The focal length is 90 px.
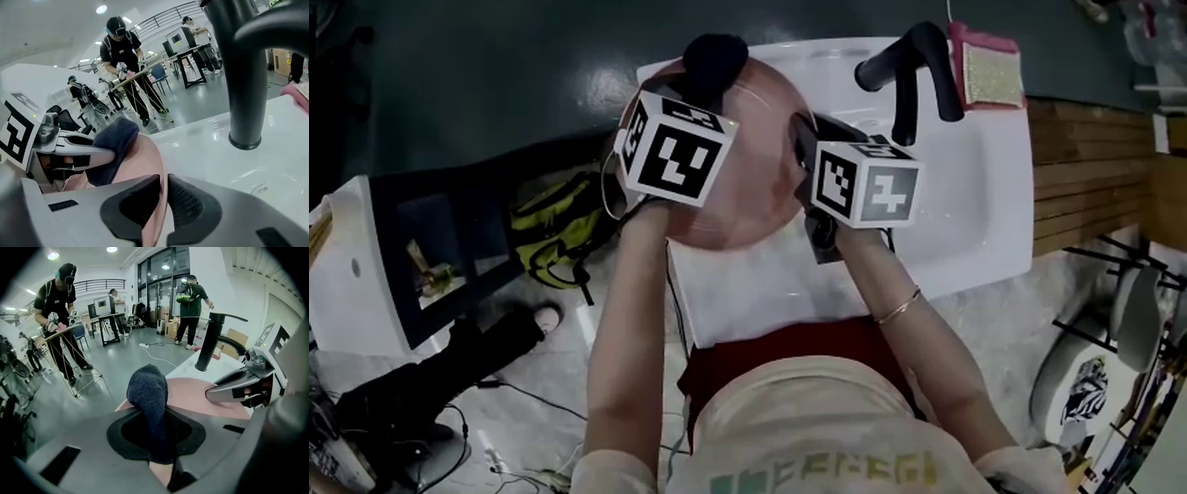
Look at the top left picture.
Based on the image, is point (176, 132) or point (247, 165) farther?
point (176, 132)

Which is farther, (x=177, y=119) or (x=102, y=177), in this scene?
(x=177, y=119)

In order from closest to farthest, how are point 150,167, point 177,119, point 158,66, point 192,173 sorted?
point 192,173
point 150,167
point 177,119
point 158,66

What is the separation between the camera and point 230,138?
0.104 meters

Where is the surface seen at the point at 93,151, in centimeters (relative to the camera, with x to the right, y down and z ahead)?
(-9.3, 4.1, 12.8)

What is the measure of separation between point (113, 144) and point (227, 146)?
0.187 meters

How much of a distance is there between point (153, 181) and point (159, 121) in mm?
1272

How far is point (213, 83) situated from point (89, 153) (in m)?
2.151

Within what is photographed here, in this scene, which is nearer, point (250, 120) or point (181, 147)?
point (250, 120)

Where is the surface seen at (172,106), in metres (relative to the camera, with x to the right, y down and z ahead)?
(0.301, -0.290, 1.580)

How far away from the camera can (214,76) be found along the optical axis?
190.0cm

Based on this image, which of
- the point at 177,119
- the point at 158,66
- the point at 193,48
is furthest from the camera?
the point at 158,66

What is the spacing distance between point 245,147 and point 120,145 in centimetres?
19.8

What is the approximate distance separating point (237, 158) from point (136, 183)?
0.119 metres

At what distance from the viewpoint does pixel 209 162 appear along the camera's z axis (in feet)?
0.338

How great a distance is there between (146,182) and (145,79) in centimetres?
136.9

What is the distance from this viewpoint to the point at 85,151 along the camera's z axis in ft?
0.389

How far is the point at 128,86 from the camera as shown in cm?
120.6

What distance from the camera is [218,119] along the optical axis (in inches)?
5.29

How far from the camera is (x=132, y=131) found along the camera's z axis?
0.599ft

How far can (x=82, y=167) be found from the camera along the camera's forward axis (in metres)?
0.115

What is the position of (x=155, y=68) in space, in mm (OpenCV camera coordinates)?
(19, -1415, 2265)

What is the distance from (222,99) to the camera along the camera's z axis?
3.501 ft
